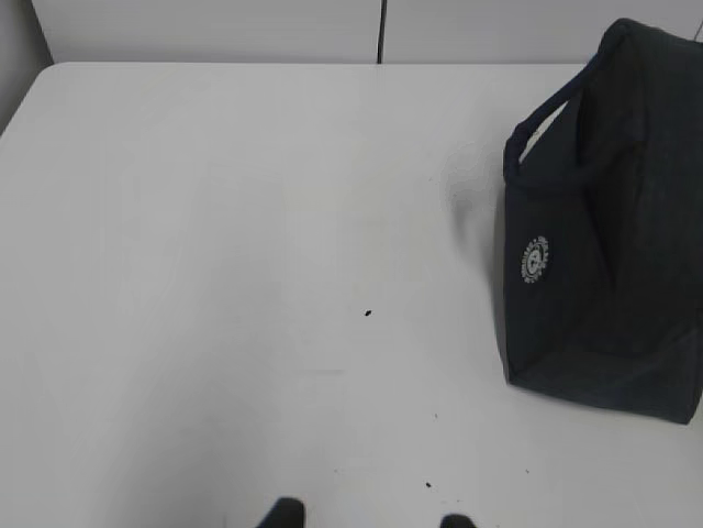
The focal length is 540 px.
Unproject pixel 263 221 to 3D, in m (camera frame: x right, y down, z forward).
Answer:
(-0.078, -0.022, 0.478)

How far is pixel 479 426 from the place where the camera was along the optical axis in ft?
1.193

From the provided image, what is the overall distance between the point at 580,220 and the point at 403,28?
15.93 inches

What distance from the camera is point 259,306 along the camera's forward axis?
0.421 m

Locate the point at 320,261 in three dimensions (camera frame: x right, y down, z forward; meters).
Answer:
(-0.026, 0.012, 0.451)

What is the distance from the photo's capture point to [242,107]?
0.585 metres

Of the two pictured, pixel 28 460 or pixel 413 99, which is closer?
pixel 28 460

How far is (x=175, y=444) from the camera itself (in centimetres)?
34.8

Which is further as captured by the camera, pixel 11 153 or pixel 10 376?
pixel 11 153

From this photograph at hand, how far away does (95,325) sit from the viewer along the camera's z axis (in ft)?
1.325

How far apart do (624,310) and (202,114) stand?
44.9 cm

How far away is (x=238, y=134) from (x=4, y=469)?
34.8cm

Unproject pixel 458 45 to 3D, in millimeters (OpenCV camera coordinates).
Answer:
(130, -244, 660)

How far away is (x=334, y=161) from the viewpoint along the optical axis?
0.533 meters

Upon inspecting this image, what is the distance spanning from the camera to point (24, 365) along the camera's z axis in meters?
0.380

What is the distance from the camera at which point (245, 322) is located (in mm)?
411

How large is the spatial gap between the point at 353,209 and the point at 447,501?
9.95 inches

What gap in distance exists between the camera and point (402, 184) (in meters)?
0.514

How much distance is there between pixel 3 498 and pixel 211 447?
0.400ft

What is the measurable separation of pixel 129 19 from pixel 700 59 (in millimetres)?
573
